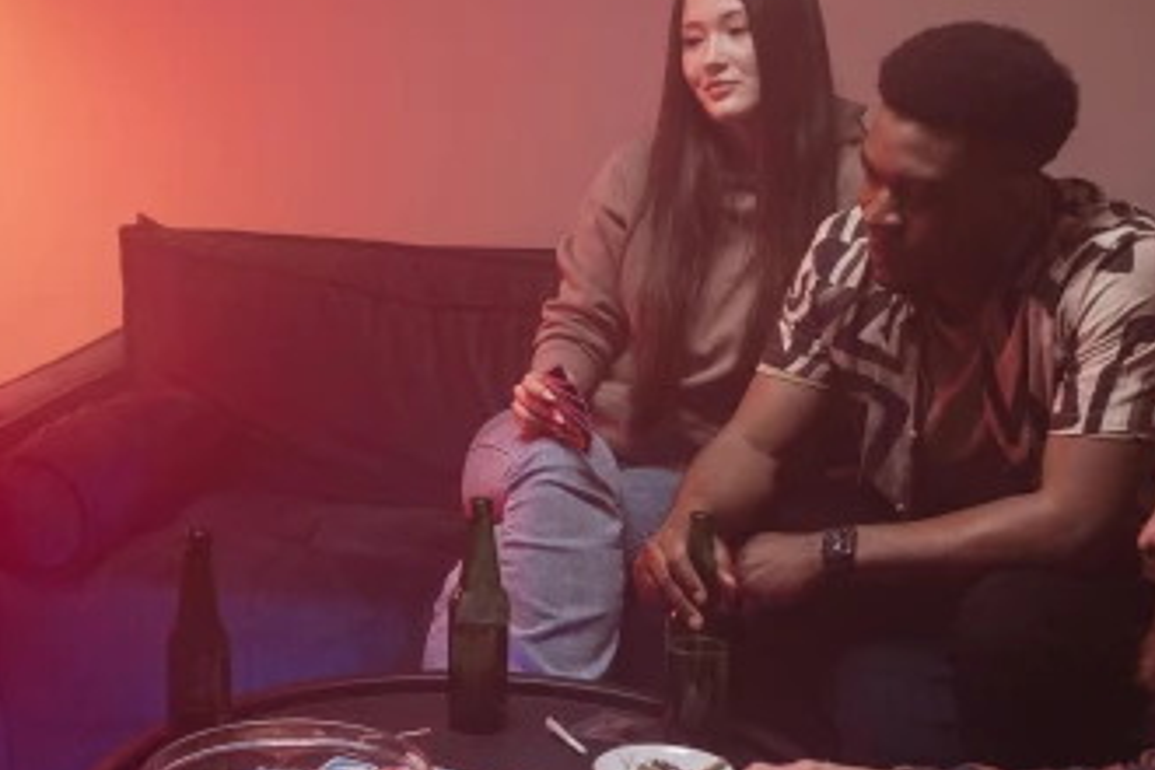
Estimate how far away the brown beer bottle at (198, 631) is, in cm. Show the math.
Endpoints: (198, 529), (198, 728)
True size ~ 23.2 cm
Size in pixels = 728 - 529 = 199 px
Focal length ~ 2000 px
Depth = focal length * true size / size in pixels = 2000 * 23.2 / 199 = 233.2 cm
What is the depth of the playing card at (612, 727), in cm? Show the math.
Endpoints: (573, 736), (658, 717)
True size ~ 9.9 cm
Size in pixels = sqrt((658 - 573)**2 + (736 - 717)**2) = 87 px
Depth = focal length * true size / size in pixels = 2000 * 9.9 / 87 = 227.6 cm
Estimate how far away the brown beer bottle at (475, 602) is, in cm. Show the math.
Endpoints: (482, 497), (477, 734)
True size ~ 27.3 cm
Size in pixels = sqrt((482 - 477)**2 + (734 - 497)**2) = 237 px
Depth = focal length * true size / size in pixels = 2000 * 27.3 / 237 = 230.4 cm
